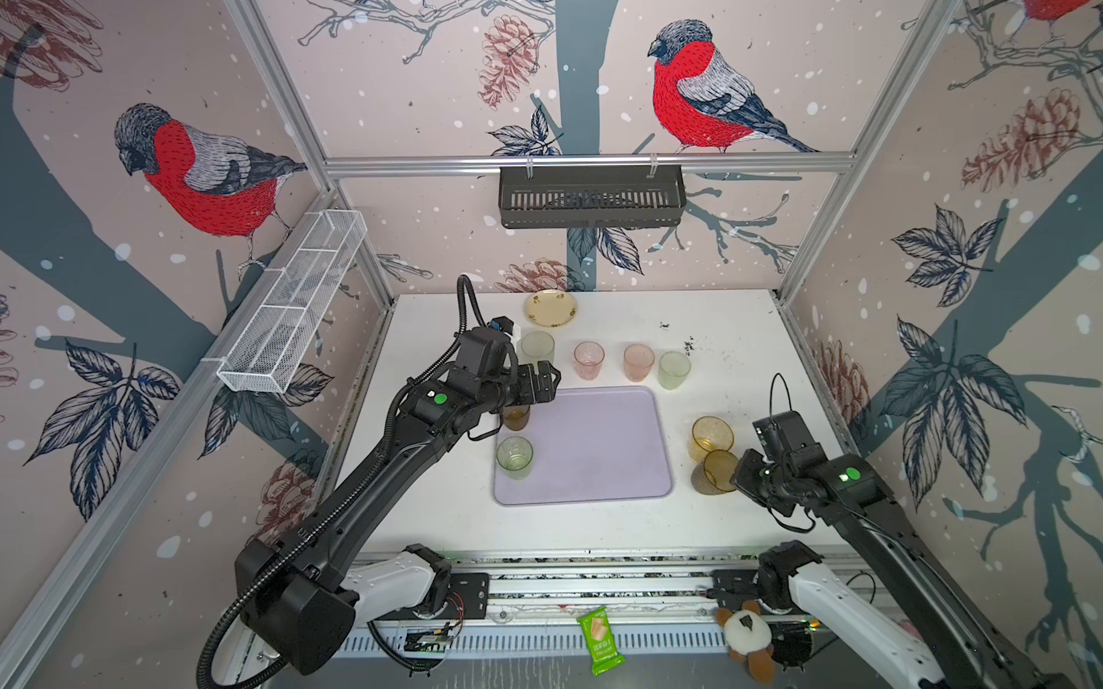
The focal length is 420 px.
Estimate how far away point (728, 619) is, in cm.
70.5
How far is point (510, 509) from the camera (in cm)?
84.1
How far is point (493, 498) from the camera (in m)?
0.852
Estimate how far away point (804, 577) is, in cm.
62.2
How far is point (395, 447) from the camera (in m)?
0.476
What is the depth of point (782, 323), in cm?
116.5
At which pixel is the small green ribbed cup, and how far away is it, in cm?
(514, 453), 90.7 cm
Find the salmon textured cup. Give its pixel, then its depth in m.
(639, 357), 0.998 m
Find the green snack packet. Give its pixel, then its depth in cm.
(597, 627), 70.1 cm
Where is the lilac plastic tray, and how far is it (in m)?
(609, 444), 0.937 m
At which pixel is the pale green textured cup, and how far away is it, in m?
(675, 365), 0.997 m
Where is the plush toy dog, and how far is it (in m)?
(748, 636), 0.680 m
